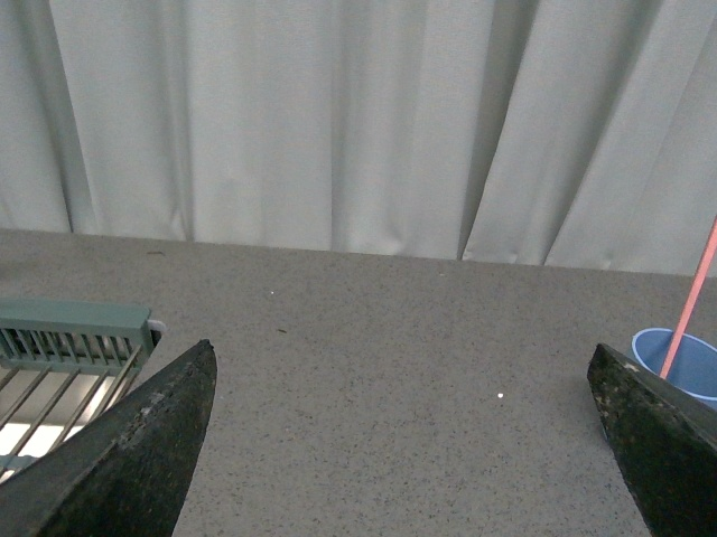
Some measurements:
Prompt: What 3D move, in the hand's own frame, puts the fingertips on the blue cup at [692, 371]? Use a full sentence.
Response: Your fingertips get to the blue cup at [692, 371] if you move the hand 28.8 cm right, 20.4 cm down and 21.9 cm forward.

